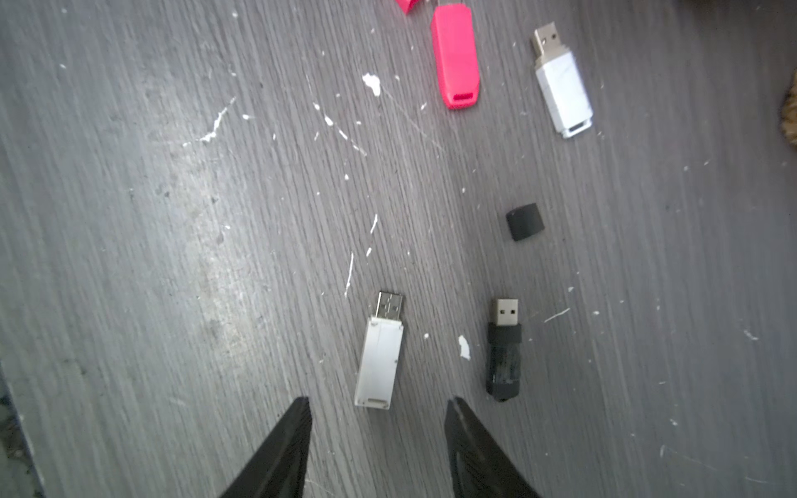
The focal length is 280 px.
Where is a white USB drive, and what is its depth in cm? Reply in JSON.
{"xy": [557, 75], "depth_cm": 14.4}
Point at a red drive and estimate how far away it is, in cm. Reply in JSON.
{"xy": [452, 21], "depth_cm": 13.5}
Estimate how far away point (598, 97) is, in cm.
15.7
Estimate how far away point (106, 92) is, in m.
0.13
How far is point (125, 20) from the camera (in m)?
0.13
